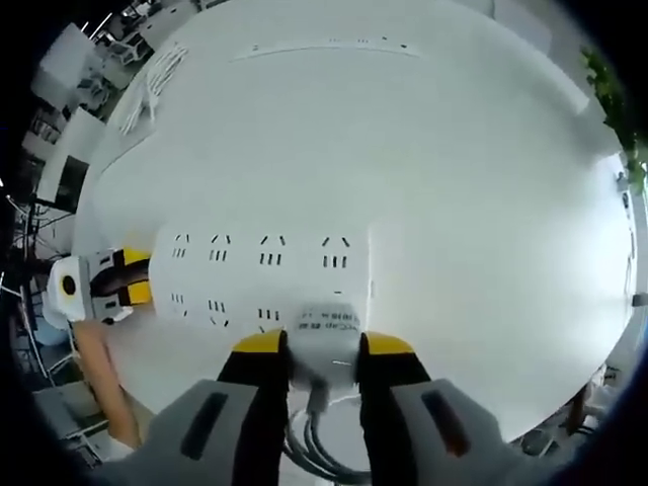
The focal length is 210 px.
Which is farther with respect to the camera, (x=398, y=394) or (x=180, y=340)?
(x=180, y=340)

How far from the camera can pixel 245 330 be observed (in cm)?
14.6

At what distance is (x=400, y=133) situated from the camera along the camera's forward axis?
0.594 feet

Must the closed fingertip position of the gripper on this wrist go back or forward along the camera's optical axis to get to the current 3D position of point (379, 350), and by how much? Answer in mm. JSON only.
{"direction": "back", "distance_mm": 45}

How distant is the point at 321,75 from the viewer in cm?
20.2

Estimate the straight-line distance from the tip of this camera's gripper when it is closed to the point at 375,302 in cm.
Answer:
4.8

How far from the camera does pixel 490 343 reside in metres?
0.144

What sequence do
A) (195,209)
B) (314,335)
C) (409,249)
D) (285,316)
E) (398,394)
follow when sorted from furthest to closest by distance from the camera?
(195,209)
(409,249)
(285,316)
(314,335)
(398,394)

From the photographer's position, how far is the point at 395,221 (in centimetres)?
17.1

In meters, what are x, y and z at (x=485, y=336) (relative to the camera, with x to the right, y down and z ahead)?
(0.157, 0.093, 0.146)

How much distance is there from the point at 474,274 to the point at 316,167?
0.573 ft

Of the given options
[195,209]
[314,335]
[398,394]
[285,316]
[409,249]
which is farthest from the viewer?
[195,209]

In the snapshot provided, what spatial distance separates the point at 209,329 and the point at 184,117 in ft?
0.908

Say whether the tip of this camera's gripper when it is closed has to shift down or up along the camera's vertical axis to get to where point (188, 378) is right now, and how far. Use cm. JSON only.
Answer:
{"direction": "down", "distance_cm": 10.1}

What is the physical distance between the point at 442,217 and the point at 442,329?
0.099m

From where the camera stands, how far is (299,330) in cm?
9.7

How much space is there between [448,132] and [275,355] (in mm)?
244

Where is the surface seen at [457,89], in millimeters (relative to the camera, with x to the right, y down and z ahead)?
(174, -196, 183)

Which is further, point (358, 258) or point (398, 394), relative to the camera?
point (358, 258)

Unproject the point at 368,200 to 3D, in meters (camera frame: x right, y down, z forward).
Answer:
(0.038, -0.034, 0.176)

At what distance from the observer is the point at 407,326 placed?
15.9 centimetres

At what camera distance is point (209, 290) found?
0.500 ft

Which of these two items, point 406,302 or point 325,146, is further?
point 325,146

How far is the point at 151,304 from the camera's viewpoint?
0.609 ft

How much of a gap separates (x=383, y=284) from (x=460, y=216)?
9.5cm

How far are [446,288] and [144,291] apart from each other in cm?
30.1

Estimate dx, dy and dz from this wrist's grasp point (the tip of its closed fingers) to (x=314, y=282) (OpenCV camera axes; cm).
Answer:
(-1.7, -2.6, 1.7)
